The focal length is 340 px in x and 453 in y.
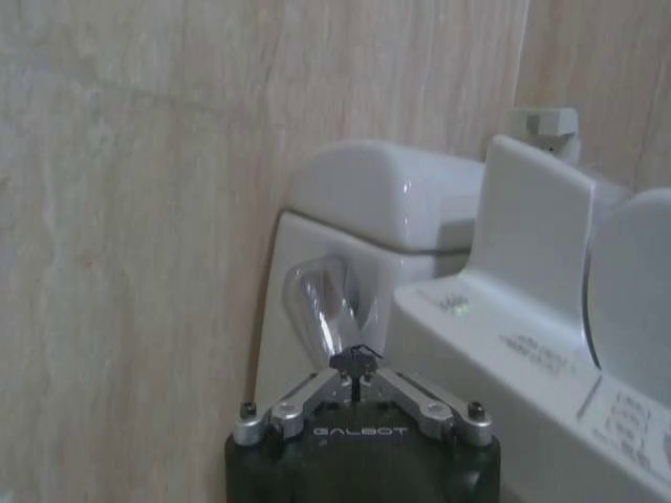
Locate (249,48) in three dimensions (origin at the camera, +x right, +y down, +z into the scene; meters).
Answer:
(-0.083, -0.147, 0.317)

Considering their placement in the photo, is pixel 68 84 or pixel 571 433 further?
pixel 68 84

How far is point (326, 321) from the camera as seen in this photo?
0.719ft

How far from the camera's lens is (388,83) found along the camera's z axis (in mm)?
469

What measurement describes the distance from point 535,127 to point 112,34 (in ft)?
2.294

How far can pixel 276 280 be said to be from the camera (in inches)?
13.44

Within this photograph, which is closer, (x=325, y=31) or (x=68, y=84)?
(x=68, y=84)

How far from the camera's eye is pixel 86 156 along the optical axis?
0.790 feet

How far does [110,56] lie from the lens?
0.243 meters

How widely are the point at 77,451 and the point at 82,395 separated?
0.105ft

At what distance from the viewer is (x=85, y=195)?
0.243 m

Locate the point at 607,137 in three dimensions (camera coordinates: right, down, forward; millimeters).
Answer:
(551, -185, 691)

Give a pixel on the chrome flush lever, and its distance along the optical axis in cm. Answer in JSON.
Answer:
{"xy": [323, 308], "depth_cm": 22.2}

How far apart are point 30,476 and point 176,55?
9.97 inches

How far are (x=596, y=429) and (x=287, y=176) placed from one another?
0.308 meters

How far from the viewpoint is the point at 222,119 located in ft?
1.011

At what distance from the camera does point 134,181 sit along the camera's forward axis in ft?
0.867

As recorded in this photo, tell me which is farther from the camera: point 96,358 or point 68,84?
point 96,358
